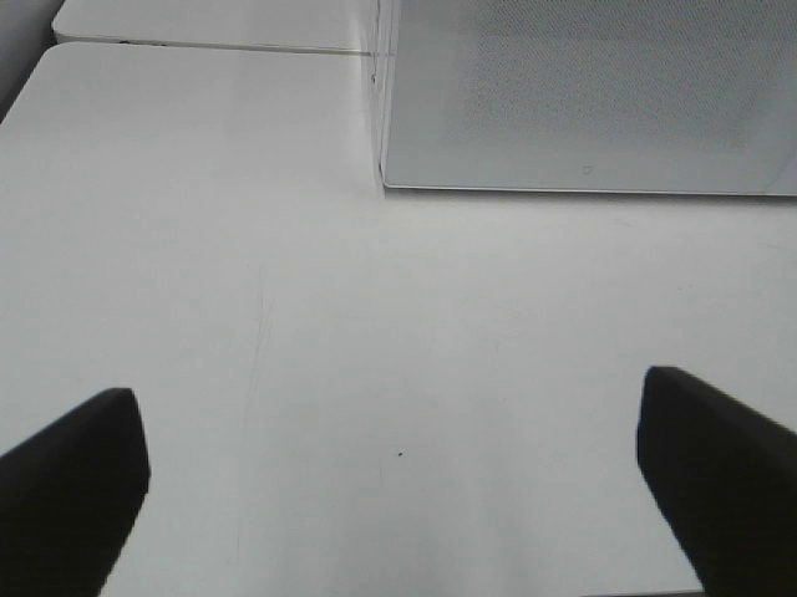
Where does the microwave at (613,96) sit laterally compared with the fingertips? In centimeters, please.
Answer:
Just about 15.0 centimeters right.
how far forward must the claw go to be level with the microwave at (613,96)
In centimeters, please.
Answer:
Something like 32.5 centimeters.
